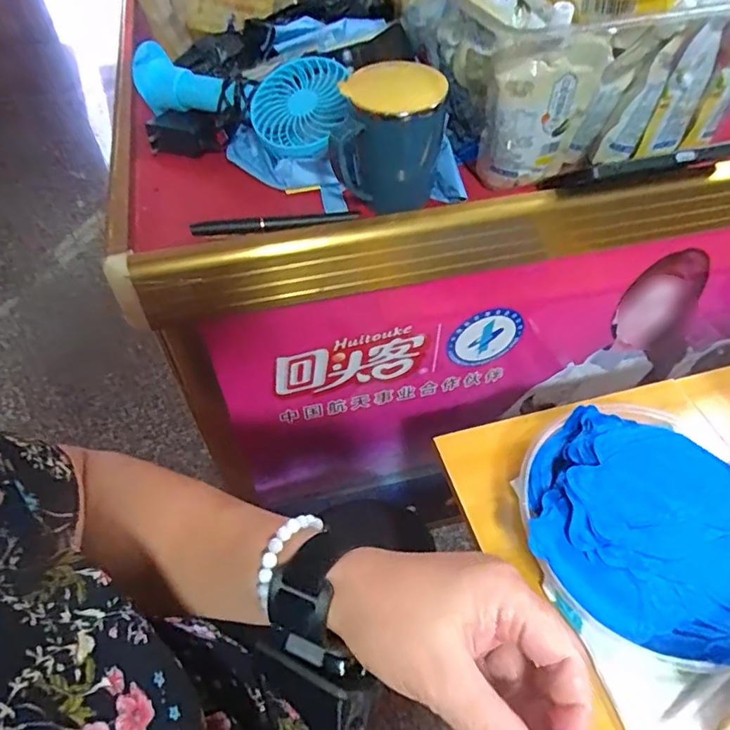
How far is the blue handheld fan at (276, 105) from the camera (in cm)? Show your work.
Opposite edges: (133, 85), (347, 104)
True span across the view ≈ 20.8 cm
Span in pixels = √((347 - 133)² + (104 - 85)²) = 215 px
Focal length ≈ 540 px
Depth = focal length · true span / span in pixels = 540 · 20.8 / 215 = 52.2 cm
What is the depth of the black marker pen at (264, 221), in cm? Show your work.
Opposite edges: (189, 229), (357, 217)
True span across the view ≈ 14.4 cm
Span in pixels = √((357 - 189)² + (229 - 217)²) = 168 px
Depth = focal length · true span / span in pixels = 540 · 14.4 / 168 = 46.3 cm
